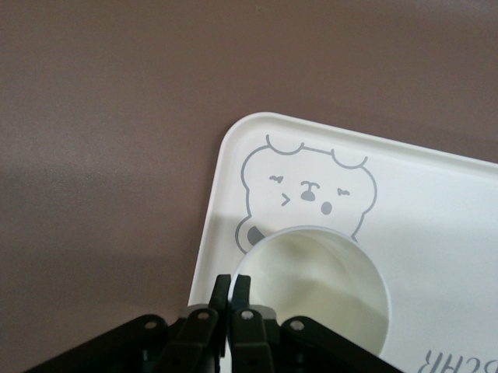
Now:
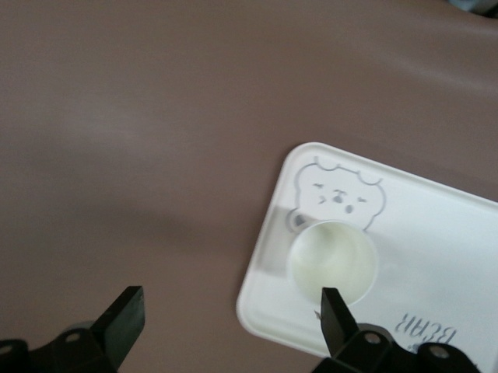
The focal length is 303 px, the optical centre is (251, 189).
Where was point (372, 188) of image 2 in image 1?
[355, 173]
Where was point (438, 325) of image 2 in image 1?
[475, 360]
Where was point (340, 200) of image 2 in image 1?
[311, 197]
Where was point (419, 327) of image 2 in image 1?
[449, 368]
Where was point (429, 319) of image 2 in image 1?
[462, 354]
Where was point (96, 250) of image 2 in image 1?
out of view
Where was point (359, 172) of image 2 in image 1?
[333, 152]
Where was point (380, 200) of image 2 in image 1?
[369, 189]
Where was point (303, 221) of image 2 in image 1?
[262, 235]
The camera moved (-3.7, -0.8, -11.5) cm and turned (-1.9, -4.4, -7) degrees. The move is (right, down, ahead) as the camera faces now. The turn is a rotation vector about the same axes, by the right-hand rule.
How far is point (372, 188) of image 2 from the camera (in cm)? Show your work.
Same point in image 1: (355, 173)
Lens distortion: small
Corrected for the turn = (355, 173) rotated by (1.9, 4.4, 7) degrees = (384, 177)
Shift in x = 384 − 372 = 12 px
Pixels from centre = 384 − 251 = 133 px
Depth = (focal length × move right − pixels from centre × move ahead) / shift = (303 × (-3.7) − 133 × (-11.5)) / 12 = (-1121.1 − (-1529.5)) / 12 = 408.4 / 12 = 34.0 cm
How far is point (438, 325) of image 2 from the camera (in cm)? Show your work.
Same point in image 1: (475, 360)
Lens distortion: small
Corrected for the turn = (475, 360) rotated by (1.9, 4.4, 7) degrees = (485, 385)
Shift in y = 385 − 325 = 60 px
Pixels from centre = 385 − 189 = 196 px
Depth = (focal length × move down − pixels from centre × move ahead) / shift = (303 × (-0.8) − 196 × (-11.5)) / 60 = (-242.4 − (-2254)) / 60 = 2011.6 / 60 = 33.5 cm
